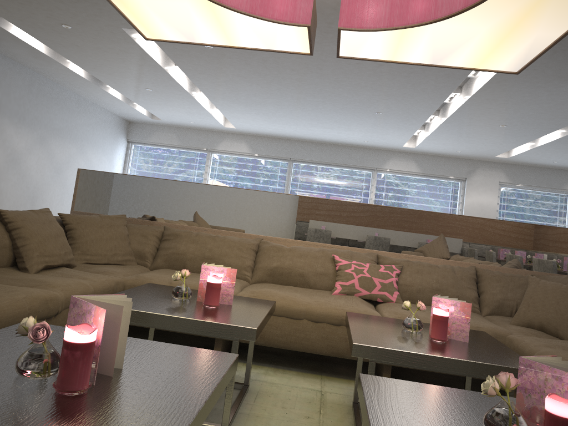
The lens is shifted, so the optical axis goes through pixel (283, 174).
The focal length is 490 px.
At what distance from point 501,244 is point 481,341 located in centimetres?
151

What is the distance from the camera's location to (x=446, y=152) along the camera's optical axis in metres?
9.42

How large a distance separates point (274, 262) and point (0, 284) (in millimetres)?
1595

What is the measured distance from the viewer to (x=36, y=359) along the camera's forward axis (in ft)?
3.39

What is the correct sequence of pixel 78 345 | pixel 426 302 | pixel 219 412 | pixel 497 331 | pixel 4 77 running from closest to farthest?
pixel 78 345
pixel 219 412
pixel 497 331
pixel 426 302
pixel 4 77

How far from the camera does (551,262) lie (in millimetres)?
3356

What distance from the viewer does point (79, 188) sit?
372 cm

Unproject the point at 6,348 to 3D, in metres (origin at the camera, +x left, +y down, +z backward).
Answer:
(0.68, 0.43, -1.21)

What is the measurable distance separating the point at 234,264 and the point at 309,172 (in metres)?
7.12

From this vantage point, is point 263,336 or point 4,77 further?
point 4,77

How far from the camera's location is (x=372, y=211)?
350cm

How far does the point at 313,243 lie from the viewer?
351 cm

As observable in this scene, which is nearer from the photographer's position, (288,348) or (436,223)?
(288,348)

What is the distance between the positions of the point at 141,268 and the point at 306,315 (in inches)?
46.4

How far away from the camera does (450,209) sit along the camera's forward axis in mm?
9900

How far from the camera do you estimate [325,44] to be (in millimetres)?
4622

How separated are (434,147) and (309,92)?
11.9ft

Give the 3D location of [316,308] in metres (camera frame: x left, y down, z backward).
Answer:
(-0.17, 0.72, -2.64)

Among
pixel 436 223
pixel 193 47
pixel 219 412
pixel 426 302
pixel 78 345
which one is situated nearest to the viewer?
pixel 78 345

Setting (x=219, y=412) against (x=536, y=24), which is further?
(x=536, y=24)

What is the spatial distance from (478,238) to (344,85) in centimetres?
295

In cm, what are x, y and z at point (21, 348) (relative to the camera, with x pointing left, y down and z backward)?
(66, 43, -122)

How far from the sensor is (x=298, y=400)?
7.43 feet
